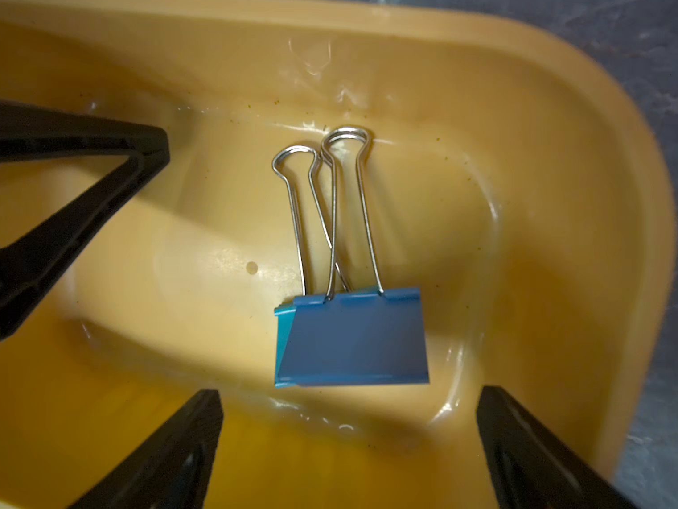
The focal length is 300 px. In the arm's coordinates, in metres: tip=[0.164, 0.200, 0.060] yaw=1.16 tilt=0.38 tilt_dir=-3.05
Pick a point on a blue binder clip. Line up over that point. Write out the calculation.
Blue binder clip: at (354, 339)
Going straight down, the gripper lands at: (367, 336)
Error right in the image ~ -0.002 m
Error up in the image ~ 0.010 m
Image right, in the arm's axes = (cos(yaw), sin(yaw)) = (cos(1.16), sin(1.16)) = (0.399, 0.917)
Image up, in the arm's axes = (-sin(yaw), cos(yaw)) = (-0.917, 0.399)
Move = error right * image right + error up * image up = -0.002 * (0.399, 0.917) + 0.010 * (-0.917, 0.399) = (-0.010, 0.002) m
New position = tip + move = (0.164, 0.200) + (-0.010, 0.002) = (0.154, 0.202) m
Distance to move = sqrt((-0.010)**2 + 0.002**2) = 0.010 m
Lined up to begin with (within 0.02 m)? 0.010 < 0.02, so yes
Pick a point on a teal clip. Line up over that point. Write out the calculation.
Teal clip: at (283, 339)
Going straight down, the gripper lands at: (367, 336)
Error right in the image ~ -0.035 m
Error up in the image ~ 0.005 m
Image right, in the arm's axes = (cos(yaw), sin(yaw)) = (cos(1.16), sin(1.16)) = (0.399, 0.917)
Image up, in the arm's axes = (-sin(yaw), cos(yaw)) = (-0.917, 0.399)
Move = error right * image right + error up * image up = -0.035 * (0.399, 0.917) + 0.005 * (-0.917, 0.399) = (-0.019, -0.030) m
New position = tip + move = (0.164, 0.200) + (-0.019, -0.030) = (0.145, 0.170) m
Distance to move = sqrt((-0.019)**2 + (-0.030)**2) = 0.036 m
Lined up to begin with (within 0.02 m)? 0.036 >= 0.02, so no
